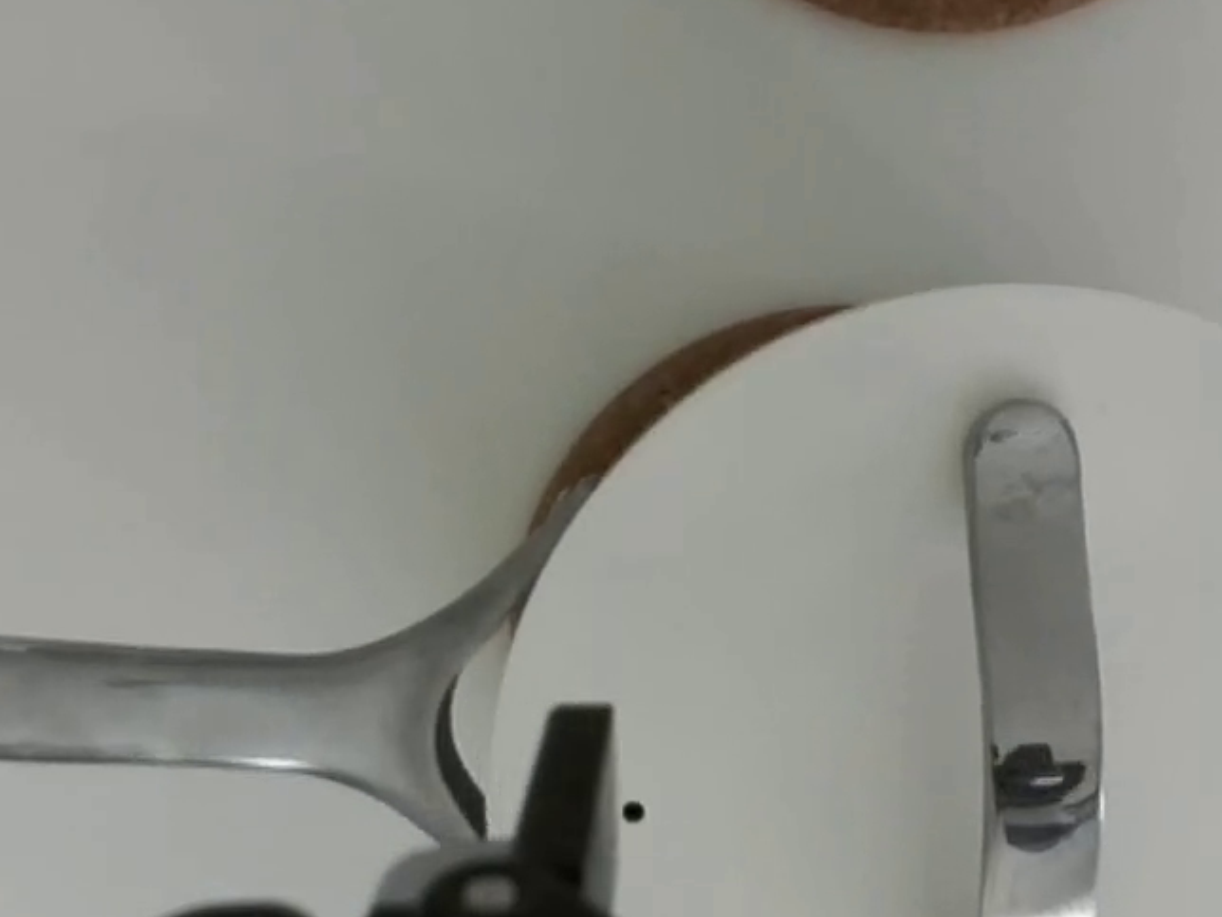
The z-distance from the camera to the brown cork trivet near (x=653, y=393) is 37.8 cm.
